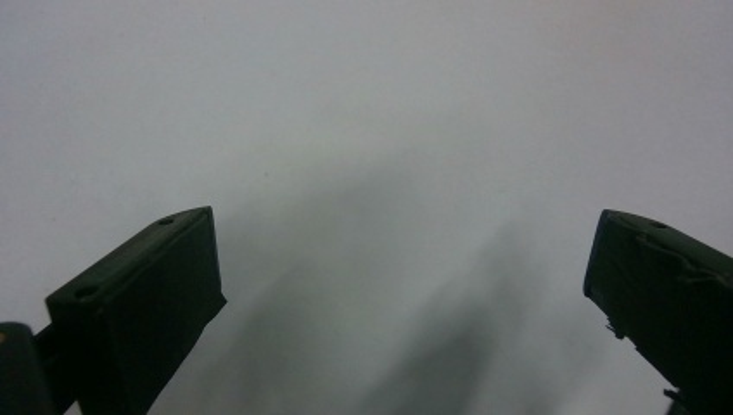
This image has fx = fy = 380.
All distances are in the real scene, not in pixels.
If I drew a straight line from the spot at pixel (118, 47) to the spot at pixel (173, 121), how long would it be?
4.7 cm

Is the distance from the camera to the spot at pixel (645, 197) greater than the distance to the spot at pixel (185, 274)? Reply YES or NO.
YES.

How far off is the spot at pixel (173, 121) from whoever took this picture?
Roughly 13.9 cm from the viewpoint.

Is the spot at pixel (393, 68) more distant from the camera than 30 cm? Reply YES or NO.
NO.

Straight-line distance, the spot at pixel (393, 68) to the spot at pixel (645, 197)?
It's about 11.8 cm.

What is the true 3D distance from the spot at pixel (701, 59) to the spot at pixel (185, 274)?
Approximately 26.3 cm.

Find the depth of the spot at pixel (491, 227).
That's 13.6 cm.

